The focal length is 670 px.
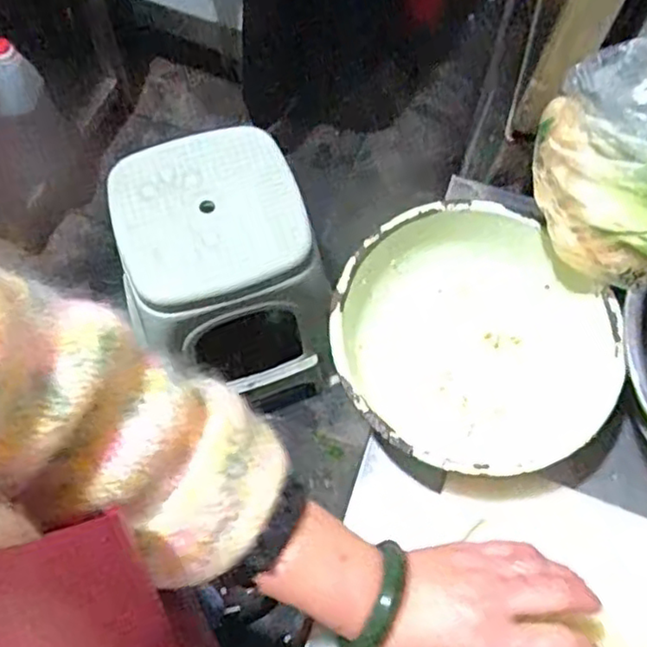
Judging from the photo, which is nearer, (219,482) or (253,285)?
(219,482)

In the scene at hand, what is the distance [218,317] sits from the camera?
102.8cm

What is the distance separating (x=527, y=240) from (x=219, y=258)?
0.543 m

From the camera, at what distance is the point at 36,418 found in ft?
0.922

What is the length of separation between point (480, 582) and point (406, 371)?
0.211 metres

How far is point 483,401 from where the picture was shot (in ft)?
1.932

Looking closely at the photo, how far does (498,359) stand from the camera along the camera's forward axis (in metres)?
0.600

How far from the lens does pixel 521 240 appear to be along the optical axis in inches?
23.43

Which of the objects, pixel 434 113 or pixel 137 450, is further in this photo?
pixel 434 113

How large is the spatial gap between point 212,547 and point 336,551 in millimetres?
79

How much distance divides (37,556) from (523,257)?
48.1cm

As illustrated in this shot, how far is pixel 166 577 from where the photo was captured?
34.3cm

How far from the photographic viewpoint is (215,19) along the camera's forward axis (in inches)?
60.40

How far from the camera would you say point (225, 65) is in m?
1.665

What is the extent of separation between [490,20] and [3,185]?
1313 mm

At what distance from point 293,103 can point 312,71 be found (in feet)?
0.302

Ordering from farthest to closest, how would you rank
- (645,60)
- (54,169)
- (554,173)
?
(54,169) > (554,173) > (645,60)

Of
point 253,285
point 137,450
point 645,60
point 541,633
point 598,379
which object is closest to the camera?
point 137,450

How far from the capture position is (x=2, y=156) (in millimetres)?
1486

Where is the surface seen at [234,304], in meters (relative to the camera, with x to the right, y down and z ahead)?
(-0.136, -0.030, 1.018)

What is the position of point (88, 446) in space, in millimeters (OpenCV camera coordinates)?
(-110, 58, 313)

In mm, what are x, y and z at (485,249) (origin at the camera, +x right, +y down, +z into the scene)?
(147, -67, 603)

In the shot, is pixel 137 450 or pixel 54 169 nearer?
pixel 137 450
